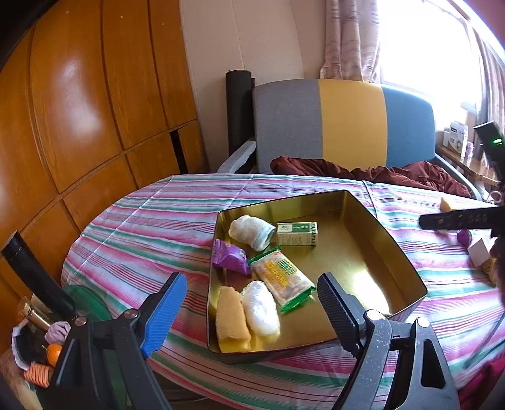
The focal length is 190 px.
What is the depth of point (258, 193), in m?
0.509
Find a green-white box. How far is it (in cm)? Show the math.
Location: (296, 233)
Edge pixels: (276, 234), (317, 234)
Span in pixels = 317 − 276 = 41 px
Physical span ≈ 7.2 cm
Distance from the camera = focal length × physical span / span in pixels = 190 × 7.2 / 41 = 33.4 cm
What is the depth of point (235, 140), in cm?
111.6
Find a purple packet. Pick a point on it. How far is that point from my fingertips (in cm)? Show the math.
Where the fingertips would meet: at (250, 271), depth ≈ 13.1 cm
Purple packet: at (228, 256), depth ≈ 29.1 cm
Ahead = object depth − fingertip depth = 29.1 − 13.1 = 16.0 cm
Right of the fingertips ≈ -3.4 cm
Down from the fingertips ≈ 2.0 cm
Distance = √(ahead² + right² + down²) = √(16.0² + (-3.4)² + 2.0²) = 16.5 cm
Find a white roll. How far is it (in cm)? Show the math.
Location: (250, 231)
Edge pixels: (244, 244), (258, 217)
Span in pixels = √((258 − 244)² + (244 − 217)²) = 30 px
Physical span ≈ 5.4 cm
Distance from the camera = focal length × physical span / span in pixels = 190 × 5.4 / 30 = 34.2 cm
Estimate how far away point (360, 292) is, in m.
0.236
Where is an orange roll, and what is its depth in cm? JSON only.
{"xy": [231, 317], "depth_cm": 18.2}
